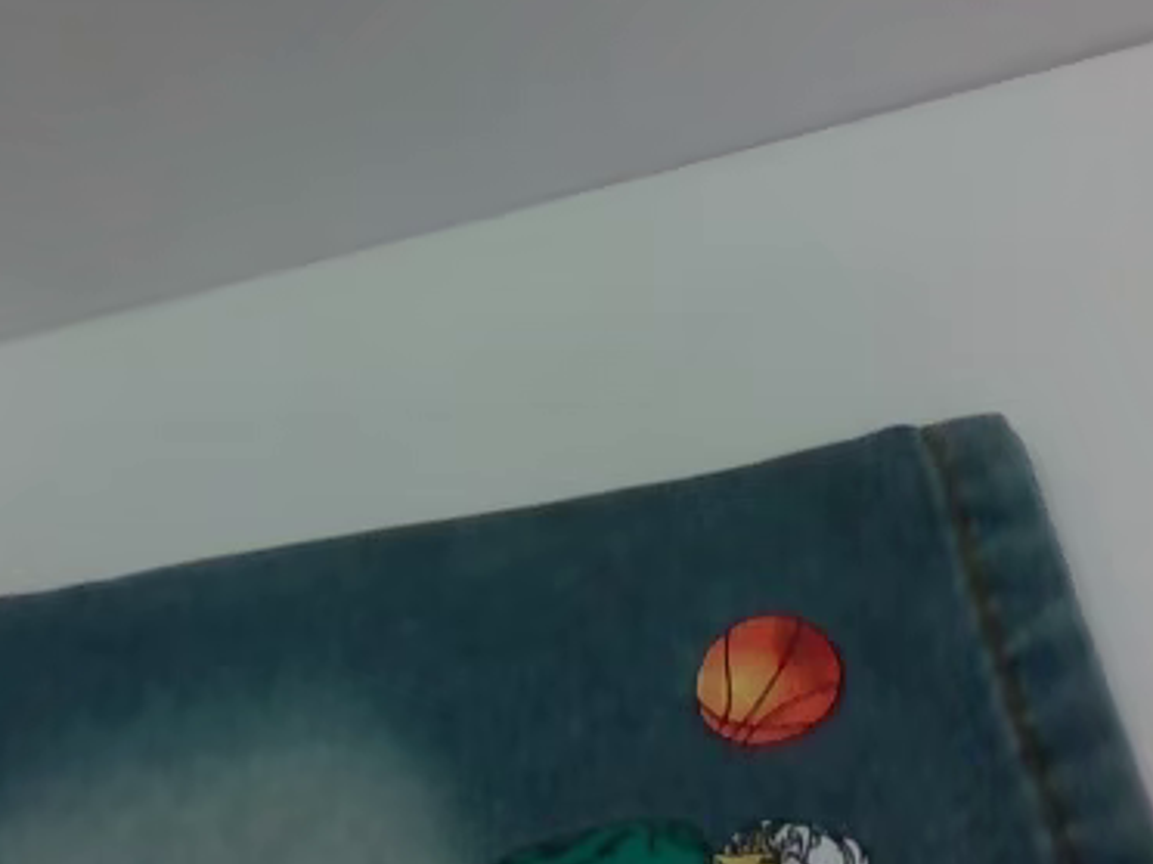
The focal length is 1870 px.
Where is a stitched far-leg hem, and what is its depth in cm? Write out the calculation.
Pixel: (1061, 732)
Endpoints: (1039, 812), (1142, 779)
Size in pixels = √((1142 - 1039)² + (812 - 779)²) = 108 px
Physical size ≈ 1.6 cm
Depth = focal length · physical size / size in pixels = 1870 · 1.6 / 108 = 27.7 cm
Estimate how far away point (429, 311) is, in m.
0.452
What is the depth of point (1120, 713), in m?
0.295
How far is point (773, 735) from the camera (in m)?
0.313
